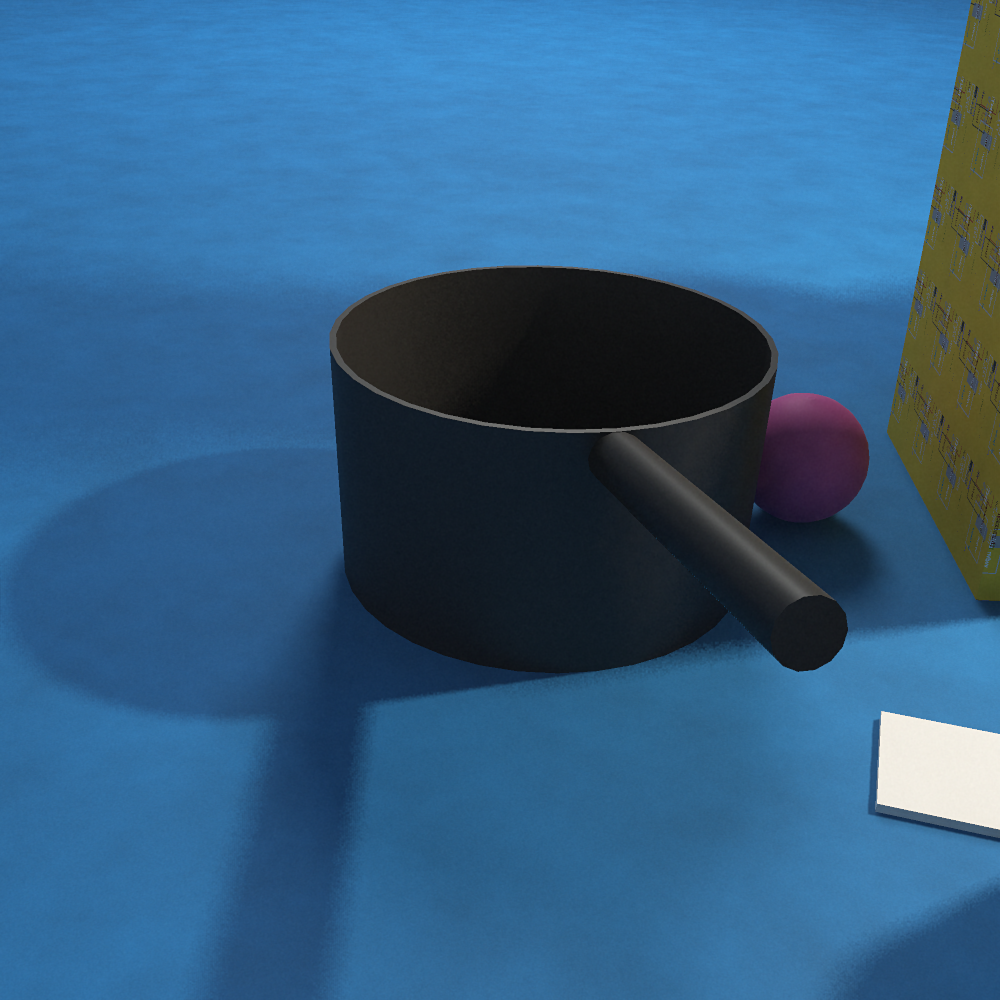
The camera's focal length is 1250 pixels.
Prompt: How far is it from the ball at <810, 458> over to the pot at <538, 502>? [mm] Leave out the unit.
Response: 184

Prompt: If I'm looking through this camera, how far away is the pot at <538, 502>? [mm] Leave out the unit.
Response: 492

Prompt: Okay, the ball at <810, 458> versus pixel <427, 450>: which one's closer to the camera?
Response: pixel <427, 450>

Prompt: Compute the depth of pixel <526, 947> in camera coordinates. [mm] Leave out the unit.
Response: 405

